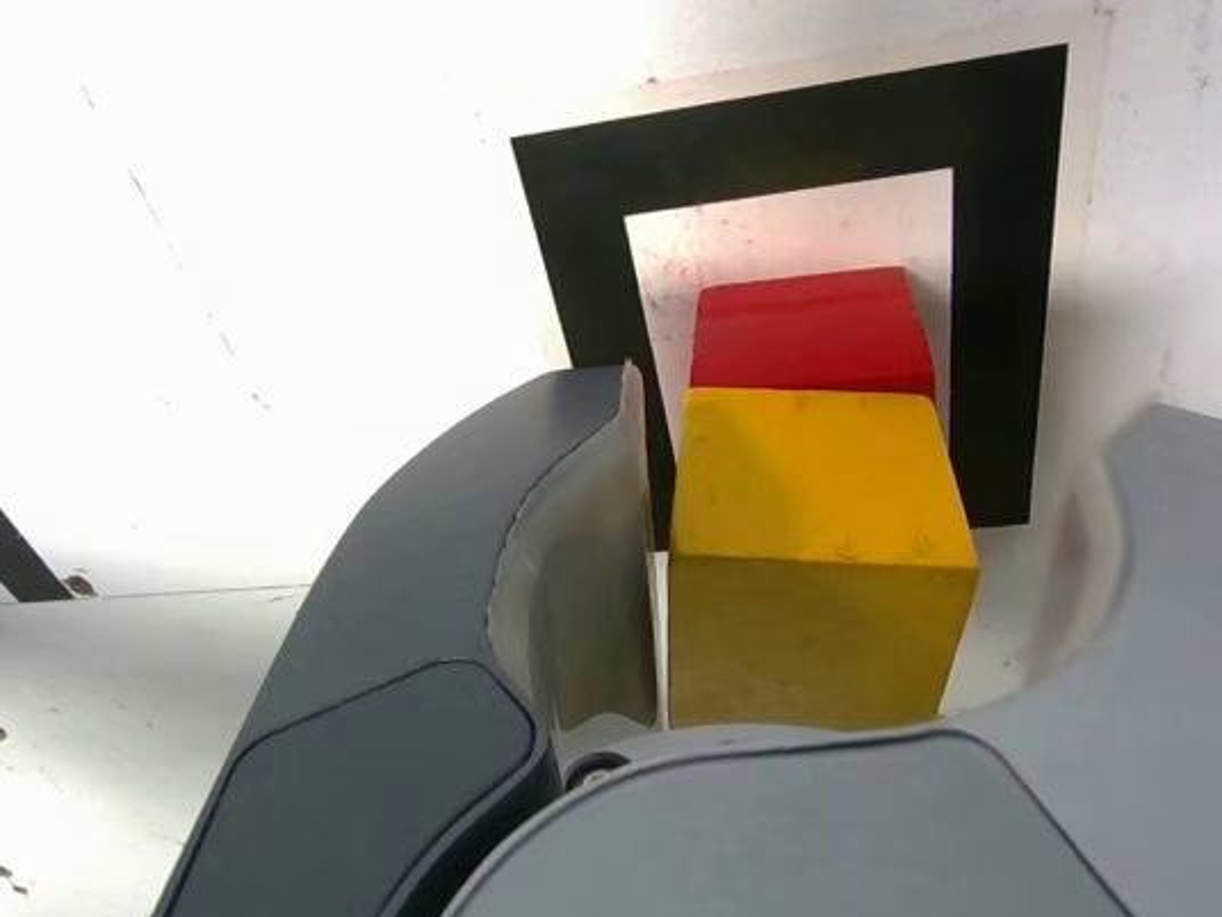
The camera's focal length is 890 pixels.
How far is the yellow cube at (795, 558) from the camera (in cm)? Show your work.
Real span ~ 3.9 cm
Edges: (671, 555), (976, 563)
Span in pixels = sqrt((976 - 671)**2 + (563 - 555)**2) = 305 px
Distance = focal length * real span / span in pixels = 890 * 3.9 / 305 = 11.4 cm
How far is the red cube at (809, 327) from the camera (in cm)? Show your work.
Real span ~ 4.1 cm
Edges: (698, 322), (923, 333)
Span in pixels = sqrt((923 - 698)**2 + (333 - 322)**2) = 225 px
Distance = focal length * real span / span in pixels = 890 * 4.1 / 225 = 16.2 cm
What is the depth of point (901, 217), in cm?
16.7
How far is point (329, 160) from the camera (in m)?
0.172
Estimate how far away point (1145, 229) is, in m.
0.163
